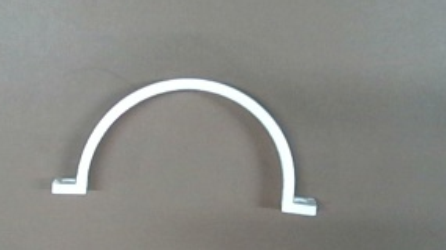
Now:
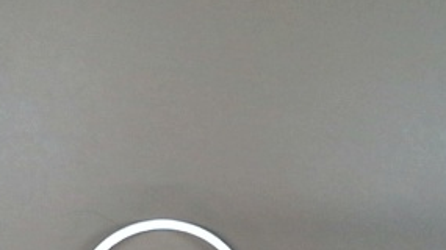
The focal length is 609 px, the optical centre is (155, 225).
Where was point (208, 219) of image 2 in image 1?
[243, 78]
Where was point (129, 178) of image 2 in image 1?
[146, 26]
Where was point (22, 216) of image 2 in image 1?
[17, 73]
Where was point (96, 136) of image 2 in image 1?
out of view
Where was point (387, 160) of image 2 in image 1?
out of view
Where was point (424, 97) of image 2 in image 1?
out of view
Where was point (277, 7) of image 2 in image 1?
out of view
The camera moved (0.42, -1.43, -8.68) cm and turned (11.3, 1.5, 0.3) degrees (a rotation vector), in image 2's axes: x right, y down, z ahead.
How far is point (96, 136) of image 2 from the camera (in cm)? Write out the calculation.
Match in image 1: out of view, so can't triangulate
Estimated depth ≈ 54.3 cm
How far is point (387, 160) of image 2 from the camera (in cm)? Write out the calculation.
Match in image 1: out of view, so can't triangulate
Estimated depth ≈ 54.8 cm
